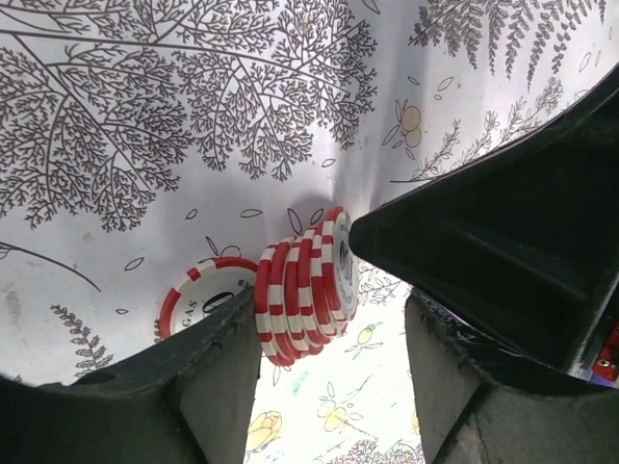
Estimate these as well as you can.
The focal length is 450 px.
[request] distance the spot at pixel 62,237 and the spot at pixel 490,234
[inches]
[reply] ~4.5 inches
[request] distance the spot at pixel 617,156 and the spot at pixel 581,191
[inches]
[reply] ~0.5 inches
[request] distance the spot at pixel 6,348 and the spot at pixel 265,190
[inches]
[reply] ~3.2 inches
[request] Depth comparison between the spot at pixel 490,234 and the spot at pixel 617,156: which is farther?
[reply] the spot at pixel 490,234
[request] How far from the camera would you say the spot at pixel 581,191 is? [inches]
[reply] ~4.1 inches
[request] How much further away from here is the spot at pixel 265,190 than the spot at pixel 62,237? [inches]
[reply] ~1.1 inches
